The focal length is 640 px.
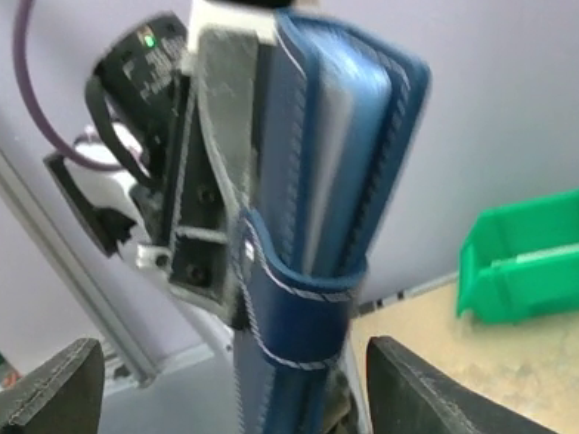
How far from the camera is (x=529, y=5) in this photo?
730 millimetres

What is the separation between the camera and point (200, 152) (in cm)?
24.3

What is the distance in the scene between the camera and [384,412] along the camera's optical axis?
13.0 cm

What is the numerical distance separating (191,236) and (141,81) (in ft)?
0.370

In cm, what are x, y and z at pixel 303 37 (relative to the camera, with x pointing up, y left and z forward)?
(3.5, -0.2, 13.0)

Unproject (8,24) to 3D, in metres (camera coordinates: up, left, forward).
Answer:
(0.211, 0.310, 0.705)

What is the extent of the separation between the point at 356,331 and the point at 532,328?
0.210 metres

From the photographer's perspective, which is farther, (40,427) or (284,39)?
(284,39)

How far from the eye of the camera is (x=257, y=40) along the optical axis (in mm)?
244

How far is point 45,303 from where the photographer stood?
990 millimetres

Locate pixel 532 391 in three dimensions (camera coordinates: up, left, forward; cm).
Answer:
(-17.0, -23.4, 62.4)

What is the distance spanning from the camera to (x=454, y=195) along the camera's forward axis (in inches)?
32.75

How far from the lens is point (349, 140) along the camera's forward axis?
11.6 cm

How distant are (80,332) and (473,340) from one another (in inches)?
24.46

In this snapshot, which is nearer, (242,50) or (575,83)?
(242,50)

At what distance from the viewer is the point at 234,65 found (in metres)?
0.237

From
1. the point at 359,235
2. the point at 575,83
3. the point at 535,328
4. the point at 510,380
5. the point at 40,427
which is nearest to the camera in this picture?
the point at 40,427

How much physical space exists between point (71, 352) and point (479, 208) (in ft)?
2.538

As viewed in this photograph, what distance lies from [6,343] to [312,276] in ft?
3.526

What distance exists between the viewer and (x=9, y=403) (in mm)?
95

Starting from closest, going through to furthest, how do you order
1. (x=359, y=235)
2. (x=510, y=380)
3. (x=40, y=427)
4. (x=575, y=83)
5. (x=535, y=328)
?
(x=40, y=427), (x=359, y=235), (x=510, y=380), (x=535, y=328), (x=575, y=83)

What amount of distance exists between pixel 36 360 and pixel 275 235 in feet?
3.513

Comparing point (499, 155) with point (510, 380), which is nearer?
point (510, 380)
